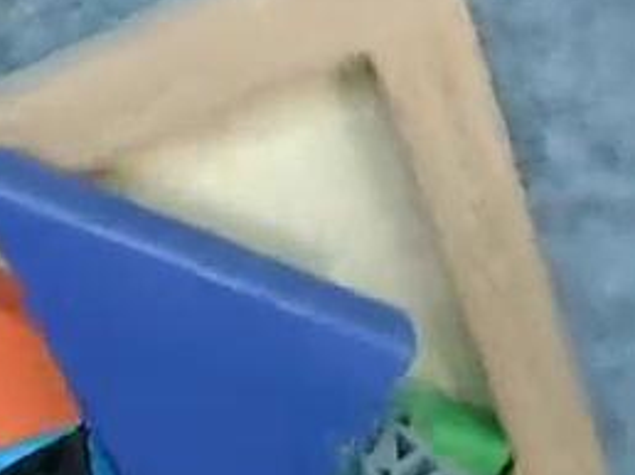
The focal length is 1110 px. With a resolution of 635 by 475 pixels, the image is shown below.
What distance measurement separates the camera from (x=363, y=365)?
110 millimetres

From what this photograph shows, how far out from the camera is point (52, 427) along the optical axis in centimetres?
12.2

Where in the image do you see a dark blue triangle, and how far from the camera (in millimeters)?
[195,358], 109 millimeters

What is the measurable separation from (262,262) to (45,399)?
32 millimetres

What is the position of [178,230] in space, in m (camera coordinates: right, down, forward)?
(-0.013, -0.001, 0.107)

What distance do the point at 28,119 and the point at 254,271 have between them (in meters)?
0.027

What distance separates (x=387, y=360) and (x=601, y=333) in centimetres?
3.5

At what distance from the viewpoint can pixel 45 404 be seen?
12.1 cm

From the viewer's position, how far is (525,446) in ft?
0.427

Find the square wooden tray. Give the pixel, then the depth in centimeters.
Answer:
(111,77), 10.5 centimeters

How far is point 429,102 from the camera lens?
0.360 feet

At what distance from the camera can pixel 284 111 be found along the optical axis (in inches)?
4.50

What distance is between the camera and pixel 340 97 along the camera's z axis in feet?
0.373

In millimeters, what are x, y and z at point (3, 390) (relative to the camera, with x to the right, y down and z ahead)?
(-35, 17, 120)

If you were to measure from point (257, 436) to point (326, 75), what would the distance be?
0.037 meters

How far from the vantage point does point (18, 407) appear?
0.396 feet
